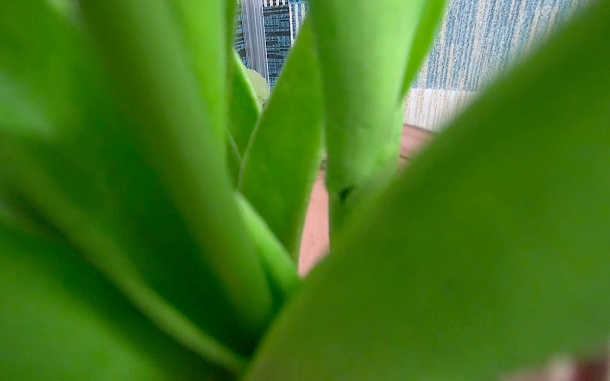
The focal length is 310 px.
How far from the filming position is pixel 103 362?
0.186ft

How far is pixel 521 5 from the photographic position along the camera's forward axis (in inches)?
18.16

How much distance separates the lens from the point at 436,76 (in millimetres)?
554

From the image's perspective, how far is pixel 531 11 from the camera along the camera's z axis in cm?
46.0

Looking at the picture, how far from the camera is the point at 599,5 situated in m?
0.039

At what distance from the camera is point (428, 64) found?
0.549m

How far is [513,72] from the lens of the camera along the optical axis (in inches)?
1.70

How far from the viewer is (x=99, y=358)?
0.056 metres

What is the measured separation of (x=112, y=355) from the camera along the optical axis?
5.7 cm
